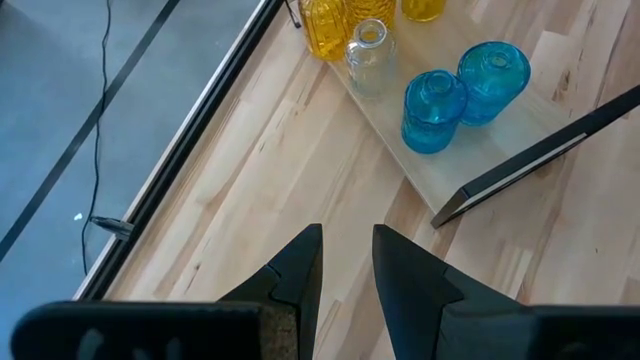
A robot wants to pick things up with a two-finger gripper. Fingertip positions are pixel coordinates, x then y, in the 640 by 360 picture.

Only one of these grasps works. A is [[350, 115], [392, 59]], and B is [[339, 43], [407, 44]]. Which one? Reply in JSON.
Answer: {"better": "B", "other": "finger_hits_object"}

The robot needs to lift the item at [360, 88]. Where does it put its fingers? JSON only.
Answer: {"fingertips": [[337, 58], [404, 49]]}

